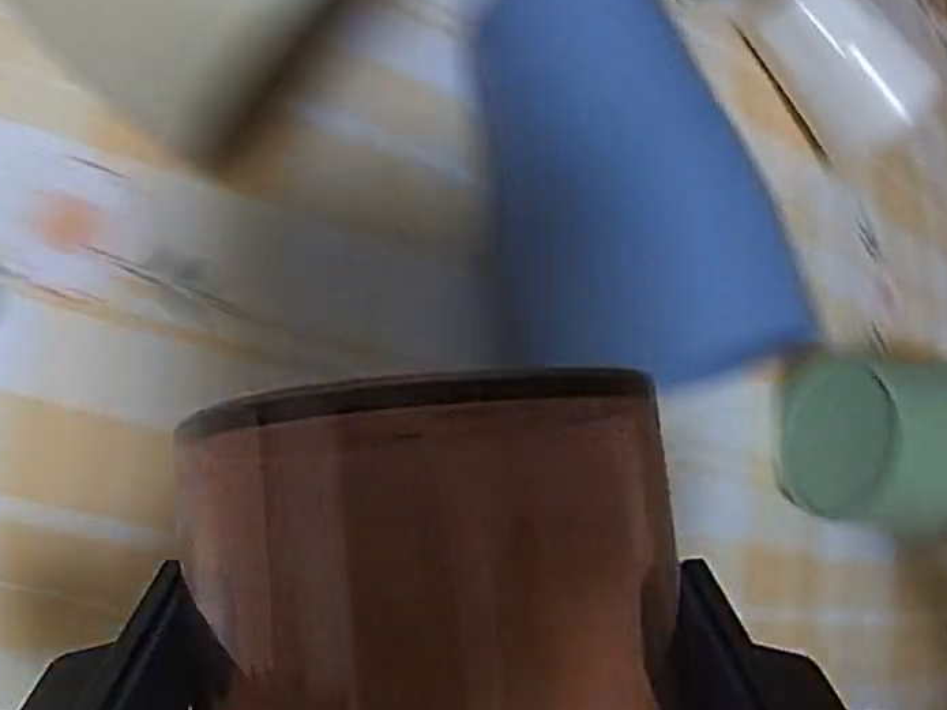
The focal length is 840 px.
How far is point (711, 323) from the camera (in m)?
0.158
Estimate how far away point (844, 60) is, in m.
0.276
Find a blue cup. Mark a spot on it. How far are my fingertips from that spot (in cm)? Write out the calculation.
Where the fingertips would meet: at (429, 572), depth ≈ 13.1 cm
Blue cup: at (643, 251), depth ≈ 16.4 cm
Forward = object depth − fingertip depth = 16.4 − 13.1 = 3.3 cm
Right of the fingertips ≈ 4.3 cm
Down from the fingertips ≈ -5.5 cm
Straight-line distance = √(forward² + right² + down²) = √(3.3² + 4.3² + (-5.5)²) = 7.7 cm
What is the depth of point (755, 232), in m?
0.169
